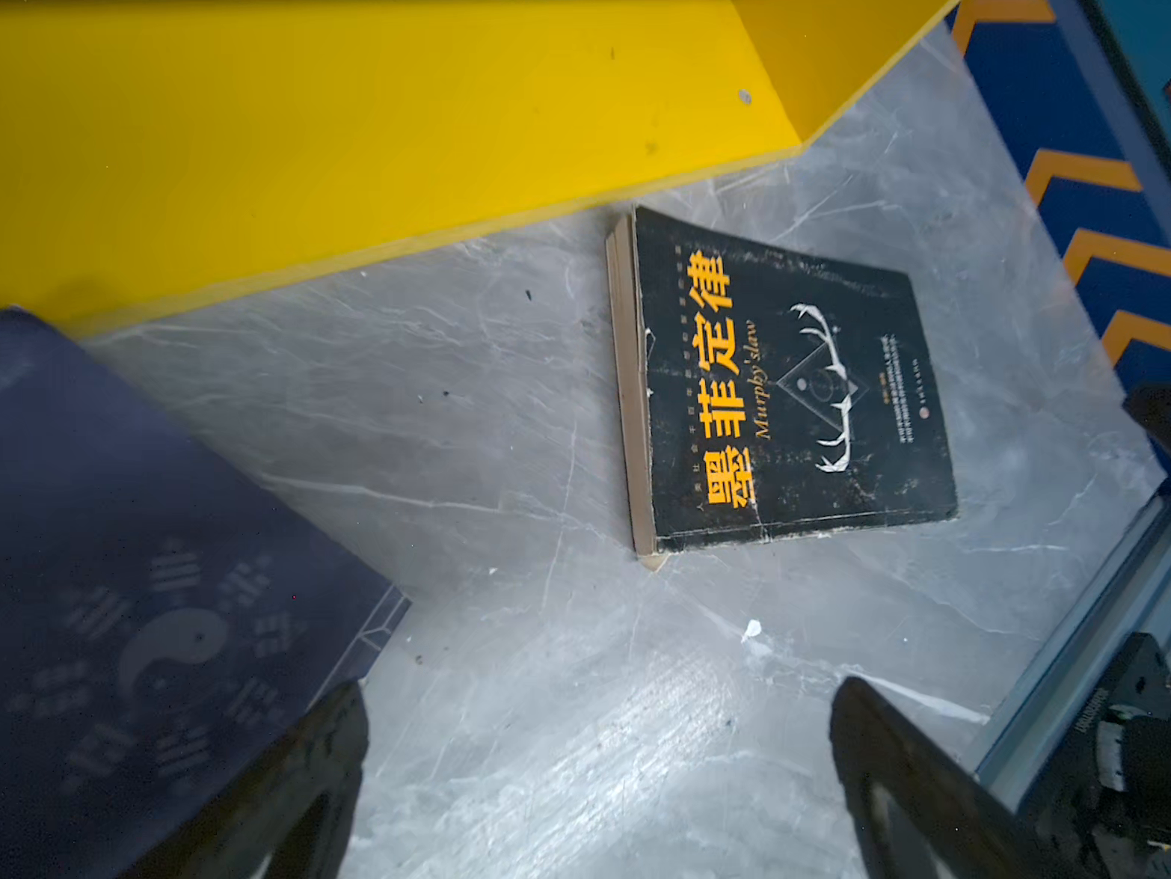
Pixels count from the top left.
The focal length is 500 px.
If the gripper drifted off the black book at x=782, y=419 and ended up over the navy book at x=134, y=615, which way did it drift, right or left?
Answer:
Left
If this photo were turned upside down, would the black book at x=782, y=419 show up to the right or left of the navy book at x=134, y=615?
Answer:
Left
